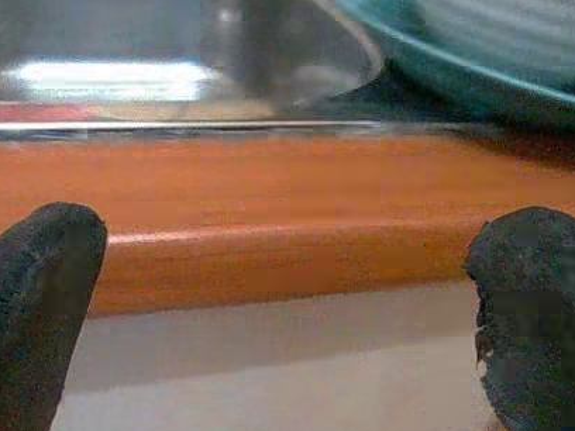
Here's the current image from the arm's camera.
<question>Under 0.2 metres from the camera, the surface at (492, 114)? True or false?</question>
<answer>false</answer>
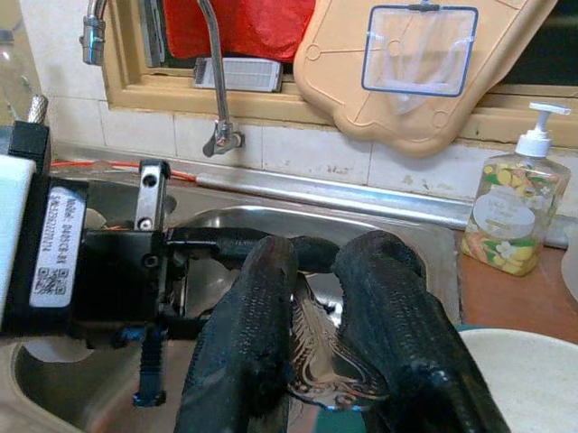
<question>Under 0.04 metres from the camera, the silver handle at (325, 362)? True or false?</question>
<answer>false</answer>
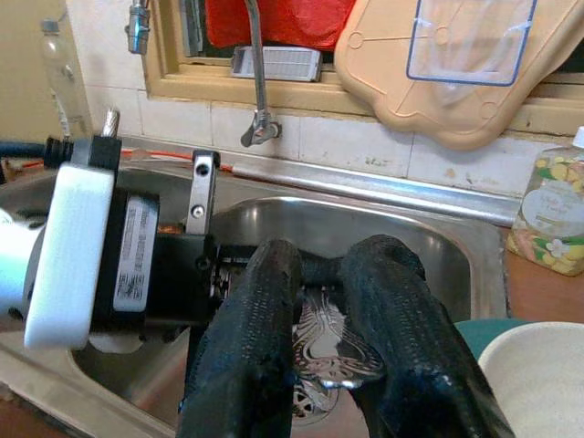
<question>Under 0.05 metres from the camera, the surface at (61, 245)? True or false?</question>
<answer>false</answer>
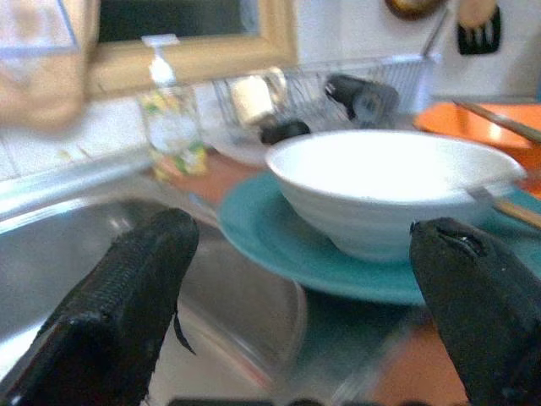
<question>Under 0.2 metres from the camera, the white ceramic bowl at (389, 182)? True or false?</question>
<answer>false</answer>
